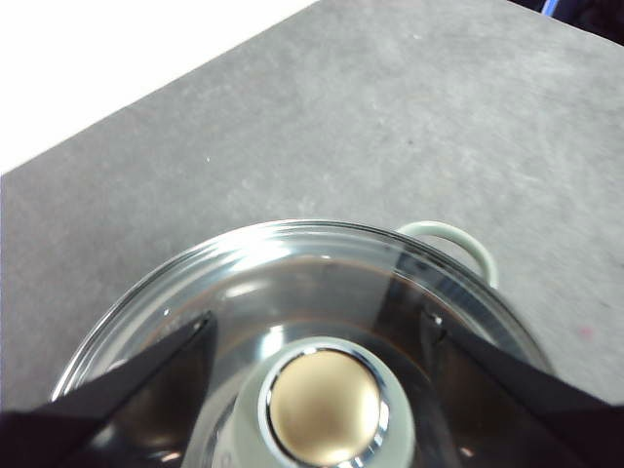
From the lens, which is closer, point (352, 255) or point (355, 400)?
point (355, 400)

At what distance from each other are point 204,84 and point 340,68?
0.588ft

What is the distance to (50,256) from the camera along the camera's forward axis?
407 millimetres

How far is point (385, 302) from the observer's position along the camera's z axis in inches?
10.69

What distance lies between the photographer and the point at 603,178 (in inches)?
18.92

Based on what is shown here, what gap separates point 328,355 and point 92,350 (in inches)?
5.01

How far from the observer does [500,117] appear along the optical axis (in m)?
0.537

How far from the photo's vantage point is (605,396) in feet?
1.141

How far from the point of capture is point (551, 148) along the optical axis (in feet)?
1.664

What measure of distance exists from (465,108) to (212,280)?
0.423m

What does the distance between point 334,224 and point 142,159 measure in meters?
0.303

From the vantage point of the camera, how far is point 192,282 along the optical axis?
245 mm

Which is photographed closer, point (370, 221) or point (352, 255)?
point (352, 255)

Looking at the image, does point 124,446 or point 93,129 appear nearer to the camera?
point 124,446

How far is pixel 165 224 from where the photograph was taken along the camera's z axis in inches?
16.93

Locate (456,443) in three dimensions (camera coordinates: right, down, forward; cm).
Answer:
(3.3, 5.1, 10.8)

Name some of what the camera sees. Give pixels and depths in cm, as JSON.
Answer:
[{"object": "lid", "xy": [292, 283], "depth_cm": 26.7}, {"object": "knob", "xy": [324, 404], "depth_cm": 15.6}]

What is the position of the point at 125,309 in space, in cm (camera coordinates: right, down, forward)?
(-10.1, 3.9, 23.2)
